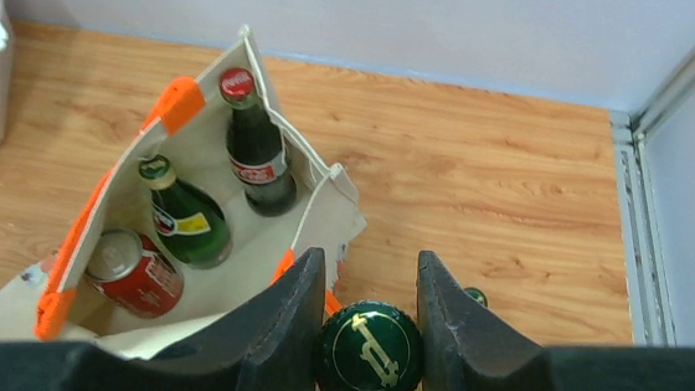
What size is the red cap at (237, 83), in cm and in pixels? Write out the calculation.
Actual size: about 2.5 cm
Edges: (220, 83), (253, 83)
Size in pixels = 253 - 220 = 33 px
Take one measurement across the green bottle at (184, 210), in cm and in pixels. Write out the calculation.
Actual size: about 5.6 cm
Edges: (156, 225), (210, 198)
Size in pixels = sqrt((210 - 156)^2 + (225 - 198)^2) = 60 px
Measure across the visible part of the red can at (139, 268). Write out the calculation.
Actual size: about 6.0 cm
Edges: (117, 302), (154, 246)
Size in pixels = sqrt((154 - 117)^2 + (302 - 246)^2) = 67 px
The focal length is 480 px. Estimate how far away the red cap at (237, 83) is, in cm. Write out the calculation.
Distance from the camera = focal length * actual size / size in pixels = 480 * 2.5 / 33 = 36.4 cm
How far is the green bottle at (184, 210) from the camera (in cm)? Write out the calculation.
Distance from the camera = focal length * actual size / size in pixels = 480 * 5.6 / 60 = 44.8 cm
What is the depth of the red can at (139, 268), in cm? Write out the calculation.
Distance from the camera = focal length * actual size / size in pixels = 480 * 6.0 / 67 = 43.0 cm
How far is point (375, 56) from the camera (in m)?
0.690
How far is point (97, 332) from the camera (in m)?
0.494
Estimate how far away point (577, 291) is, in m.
0.584
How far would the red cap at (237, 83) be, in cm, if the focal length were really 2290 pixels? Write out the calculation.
Distance from the camera = focal length * actual size / size in pixels = 2290 * 2.5 / 33 = 173.5 cm
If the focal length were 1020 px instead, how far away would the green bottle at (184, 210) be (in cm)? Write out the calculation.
Distance from the camera = focal length * actual size / size in pixels = 1020 * 5.6 / 60 = 95.2 cm
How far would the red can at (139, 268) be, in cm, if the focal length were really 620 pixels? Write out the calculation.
Distance from the camera = focal length * actual size / size in pixels = 620 * 6.0 / 67 = 55.5 cm
